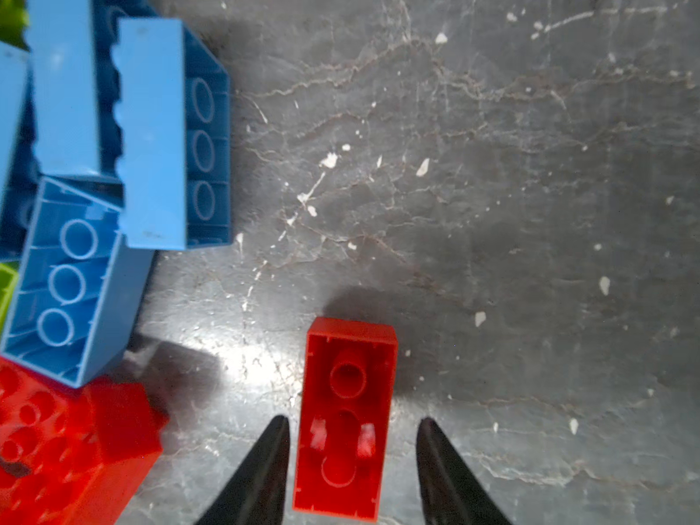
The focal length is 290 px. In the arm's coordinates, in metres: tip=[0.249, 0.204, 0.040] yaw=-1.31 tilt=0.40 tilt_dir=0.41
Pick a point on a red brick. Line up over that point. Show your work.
Red brick: pixel (347, 377)
Spot straight below the gripper: (355, 410)
Offset right in the picture: about -0.002 m
Offset up in the picture: about 0.011 m
Picture right, in the arm's axes = (cos(yaw), sin(yaw)) = (cos(-1.31), sin(-1.31)) = (0.258, -0.966)
Picture up, in the arm's axes = (-sin(yaw), cos(yaw)) = (0.966, 0.258)
Move = offset right * picture right + offset up * picture up = -0.002 * (0.258, -0.966) + 0.011 * (0.966, 0.258) = (0.010, 0.005) m
New position = tip + move = (0.249, 0.204) + (0.010, 0.005) = (0.259, 0.209) m
Distance to move = sqrt(0.010^2 + 0.005^2) = 0.011 m
Lined up before moving (within 0.02 m)? 0.011 < 0.02, so yes
